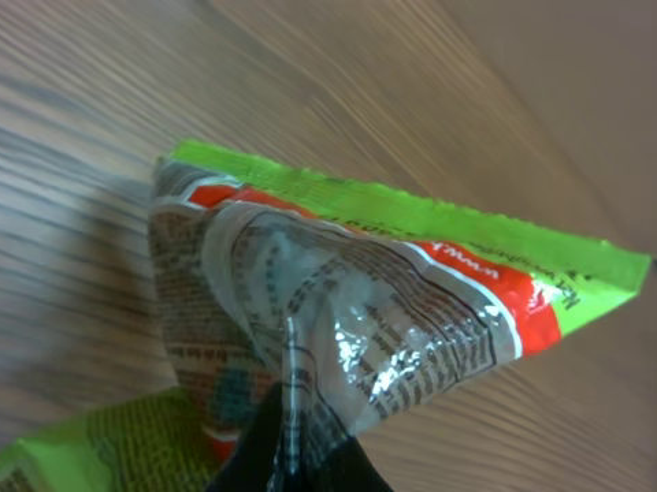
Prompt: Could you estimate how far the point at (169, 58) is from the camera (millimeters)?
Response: 226 mm

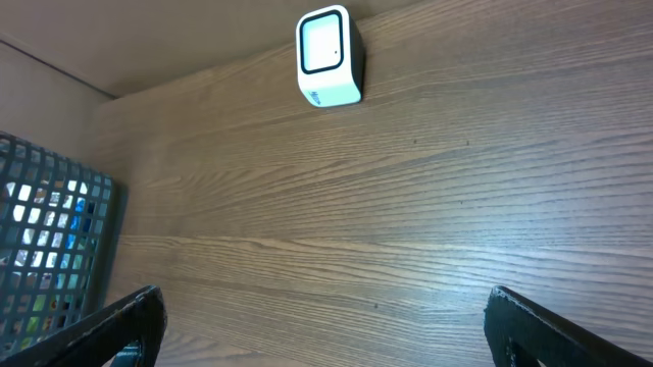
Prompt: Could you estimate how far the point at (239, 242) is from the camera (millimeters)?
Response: 551 mm

